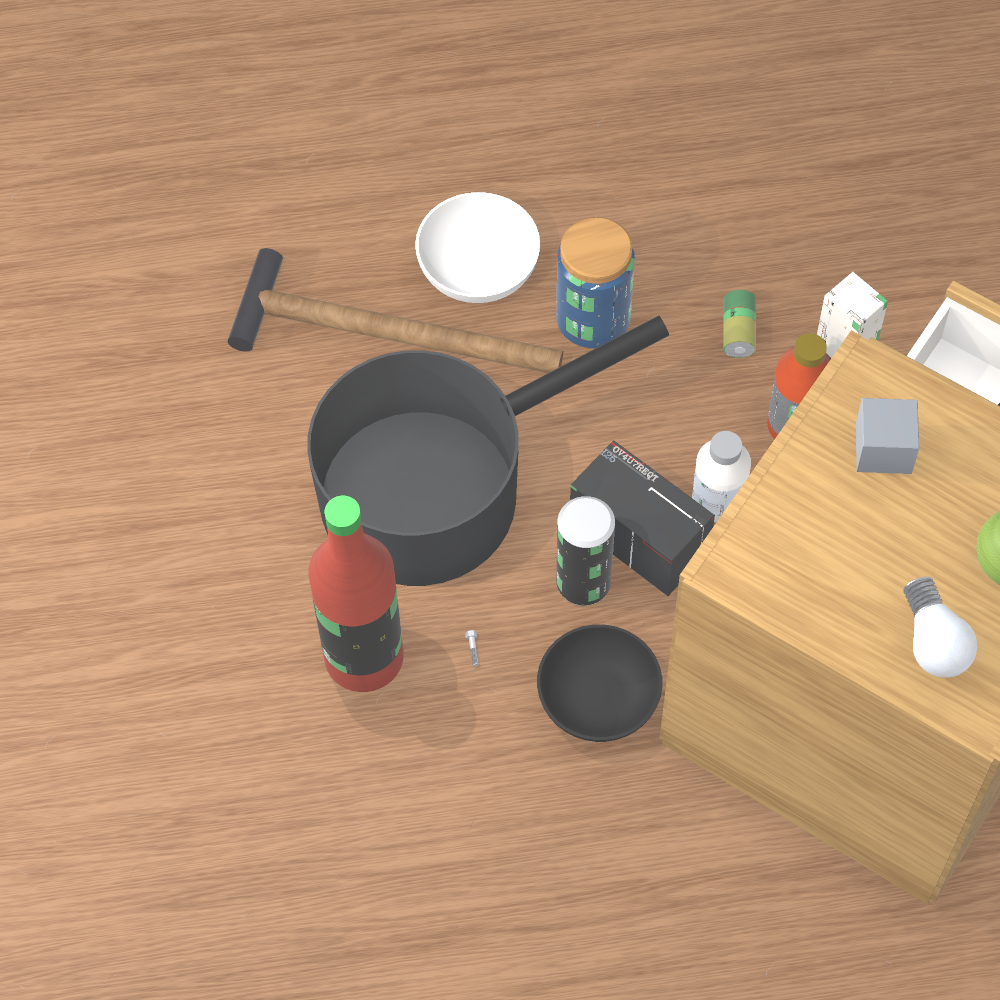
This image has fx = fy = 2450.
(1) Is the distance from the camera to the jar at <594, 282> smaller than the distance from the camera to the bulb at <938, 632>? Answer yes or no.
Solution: no
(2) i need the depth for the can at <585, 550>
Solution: approximately 7.4 feet
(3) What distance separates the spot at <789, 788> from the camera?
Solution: approximately 7.2 feet
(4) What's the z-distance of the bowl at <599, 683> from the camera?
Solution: approximately 7.6 feet
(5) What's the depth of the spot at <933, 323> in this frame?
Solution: approximately 7.6 feet
